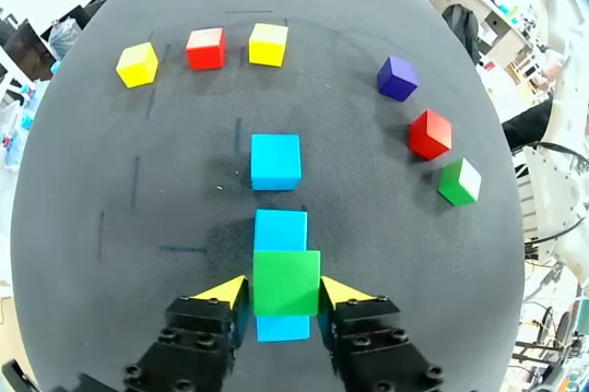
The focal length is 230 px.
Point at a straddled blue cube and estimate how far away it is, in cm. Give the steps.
Position in the image: (275, 154)
Edges: (251, 162), (301, 162)
Span in pixels = 301 - 251 = 50 px
Physical span ≈ 3.0 cm
Distance from the camera = focal length × physical span / span in pixels = 230 × 3.0 / 50 = 13.8 cm
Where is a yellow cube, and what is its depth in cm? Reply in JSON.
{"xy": [137, 67], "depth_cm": 15.5}
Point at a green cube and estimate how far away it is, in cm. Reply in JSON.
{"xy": [285, 275], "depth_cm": 9.3}
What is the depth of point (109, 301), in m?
0.129
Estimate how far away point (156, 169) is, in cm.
16.0
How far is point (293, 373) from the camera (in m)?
0.132
